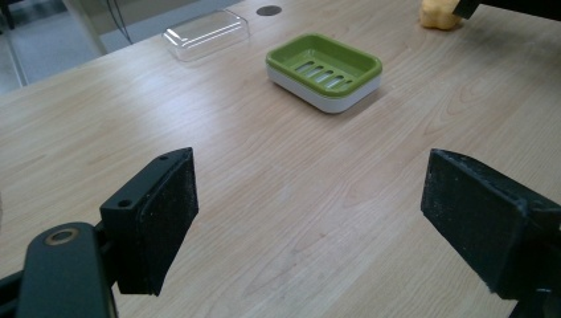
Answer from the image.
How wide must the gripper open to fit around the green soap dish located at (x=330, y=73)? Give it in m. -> My estimate is 0.141 m.
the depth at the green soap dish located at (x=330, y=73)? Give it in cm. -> The depth is 38.0 cm.
